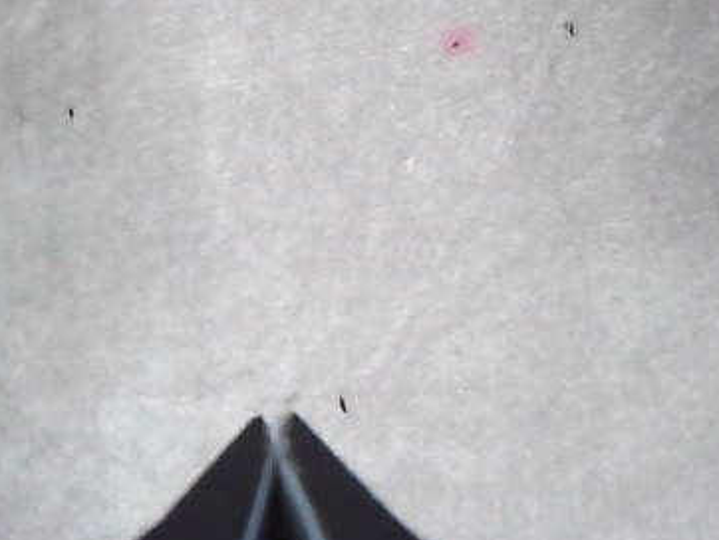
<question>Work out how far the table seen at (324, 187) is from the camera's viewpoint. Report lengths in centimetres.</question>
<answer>In camera coordinates, the table seen at (324, 187) has a depth of 33cm.</answer>
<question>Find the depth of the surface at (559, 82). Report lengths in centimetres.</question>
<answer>The range from the camera to the surface at (559, 82) is 31cm.</answer>
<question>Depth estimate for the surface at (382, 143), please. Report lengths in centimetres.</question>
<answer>The camera is separated from the surface at (382, 143) by 33cm.</answer>
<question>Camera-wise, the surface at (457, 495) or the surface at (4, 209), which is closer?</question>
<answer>Of the surface at (4, 209) and the surface at (457, 495), the one nearer the lens is the surface at (457, 495).</answer>
